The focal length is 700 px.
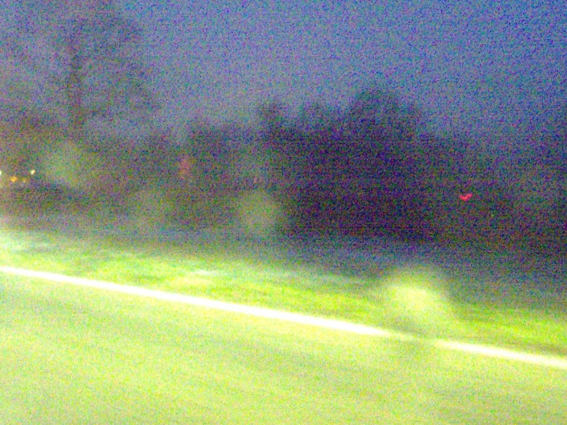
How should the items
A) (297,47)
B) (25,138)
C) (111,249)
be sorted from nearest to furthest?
(297,47) < (111,249) < (25,138)

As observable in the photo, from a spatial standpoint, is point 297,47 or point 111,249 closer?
point 297,47

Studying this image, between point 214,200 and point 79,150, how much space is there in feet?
66.9

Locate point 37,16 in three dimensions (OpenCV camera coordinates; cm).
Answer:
(-1757, -1358, 4949)

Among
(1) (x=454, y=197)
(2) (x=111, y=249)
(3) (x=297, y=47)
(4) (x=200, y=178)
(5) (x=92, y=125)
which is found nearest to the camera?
(3) (x=297, y=47)

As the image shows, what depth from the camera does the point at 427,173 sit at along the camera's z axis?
78.4 ft

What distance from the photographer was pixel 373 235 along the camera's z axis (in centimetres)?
2498

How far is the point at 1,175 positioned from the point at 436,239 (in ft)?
96.0

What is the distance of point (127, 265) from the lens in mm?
11849

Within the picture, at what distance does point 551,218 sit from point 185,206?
652 inches

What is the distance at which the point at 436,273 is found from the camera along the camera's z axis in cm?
1223

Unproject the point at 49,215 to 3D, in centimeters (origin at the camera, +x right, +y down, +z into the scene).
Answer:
(-1514, 15, 4612)

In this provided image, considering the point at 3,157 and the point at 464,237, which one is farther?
the point at 3,157

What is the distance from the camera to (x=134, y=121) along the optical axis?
52.4 metres

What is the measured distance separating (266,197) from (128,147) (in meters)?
23.0

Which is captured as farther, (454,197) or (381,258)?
(454,197)

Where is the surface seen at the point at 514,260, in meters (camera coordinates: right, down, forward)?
(5.51, 1.09, 16.83)

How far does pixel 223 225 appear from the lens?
93.5ft

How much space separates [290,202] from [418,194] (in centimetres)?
907

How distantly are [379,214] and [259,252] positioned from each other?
34.2ft

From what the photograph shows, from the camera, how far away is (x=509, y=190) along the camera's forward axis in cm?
2037

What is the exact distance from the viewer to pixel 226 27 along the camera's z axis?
230 cm

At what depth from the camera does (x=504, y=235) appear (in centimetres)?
2023
